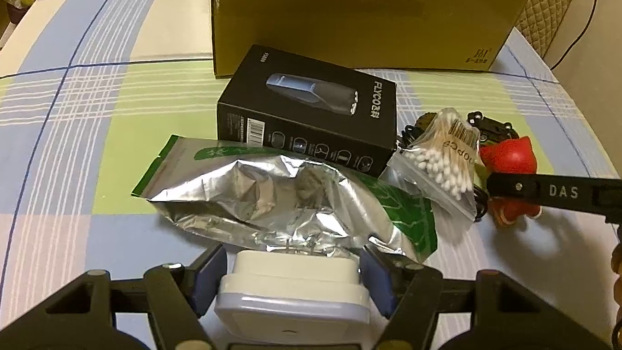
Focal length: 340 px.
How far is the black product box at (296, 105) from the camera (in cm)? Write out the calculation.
Physical size ≈ 12.5 cm
Edges: (225, 89), (395, 129)
Apparent size = √((395 - 225)² + (129 - 89)²) = 175 px
Distance = focal length · physical size / apparent size = 340 · 12.5 / 175 = 24.3 cm
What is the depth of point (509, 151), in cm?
23.8
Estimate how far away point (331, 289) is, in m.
0.12
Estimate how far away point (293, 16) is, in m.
0.27
